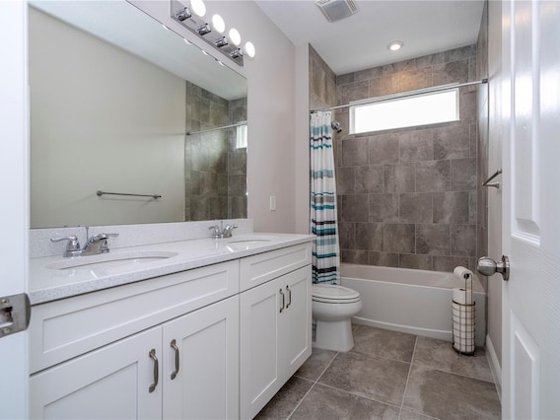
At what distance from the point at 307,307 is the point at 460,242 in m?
1.93

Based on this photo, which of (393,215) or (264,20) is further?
(393,215)

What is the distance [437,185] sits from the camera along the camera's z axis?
2813 millimetres

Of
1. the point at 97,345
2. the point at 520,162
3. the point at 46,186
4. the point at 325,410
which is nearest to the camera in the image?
the point at 520,162

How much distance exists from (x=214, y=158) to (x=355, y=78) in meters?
2.29

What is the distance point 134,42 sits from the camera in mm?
1415

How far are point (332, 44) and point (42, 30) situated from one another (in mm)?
2300

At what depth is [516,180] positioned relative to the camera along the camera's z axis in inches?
23.7

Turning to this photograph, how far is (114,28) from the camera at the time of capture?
1329 millimetres

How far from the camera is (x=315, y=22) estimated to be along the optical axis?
91.4 inches

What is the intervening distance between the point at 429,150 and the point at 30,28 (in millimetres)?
3093

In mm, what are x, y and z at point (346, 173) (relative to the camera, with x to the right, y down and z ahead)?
(820, -453, 3325)

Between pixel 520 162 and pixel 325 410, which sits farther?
pixel 325 410

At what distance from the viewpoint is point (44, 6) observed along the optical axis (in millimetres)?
1123

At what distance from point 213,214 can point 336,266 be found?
4.19 feet

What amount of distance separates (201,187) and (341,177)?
205cm

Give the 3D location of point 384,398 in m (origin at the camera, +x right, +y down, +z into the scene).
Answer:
(0.59, 1.07, 1.53)

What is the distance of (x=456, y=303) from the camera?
2.02 m

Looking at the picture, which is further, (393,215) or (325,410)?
(393,215)

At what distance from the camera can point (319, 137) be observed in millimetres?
2564

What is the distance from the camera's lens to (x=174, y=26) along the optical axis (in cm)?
157

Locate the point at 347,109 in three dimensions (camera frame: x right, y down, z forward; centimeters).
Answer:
(83, -123, 333)

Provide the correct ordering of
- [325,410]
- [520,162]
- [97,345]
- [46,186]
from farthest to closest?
[325,410] > [46,186] > [97,345] > [520,162]
